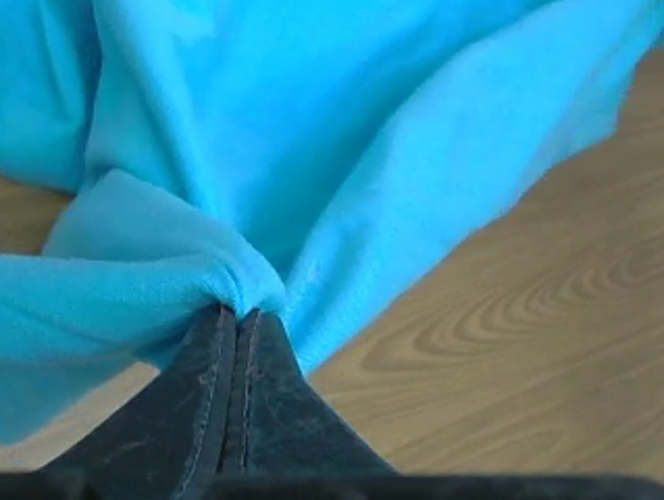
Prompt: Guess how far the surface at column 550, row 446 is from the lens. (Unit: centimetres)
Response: 46.2 cm

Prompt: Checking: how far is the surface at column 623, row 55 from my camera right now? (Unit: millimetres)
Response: 467 mm

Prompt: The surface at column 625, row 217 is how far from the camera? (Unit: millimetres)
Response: 539 mm

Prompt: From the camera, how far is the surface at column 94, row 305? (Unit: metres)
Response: 0.155 m

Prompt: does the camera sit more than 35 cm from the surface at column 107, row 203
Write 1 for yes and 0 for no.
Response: 0

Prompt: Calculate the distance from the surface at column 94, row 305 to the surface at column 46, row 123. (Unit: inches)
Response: 5.8 in

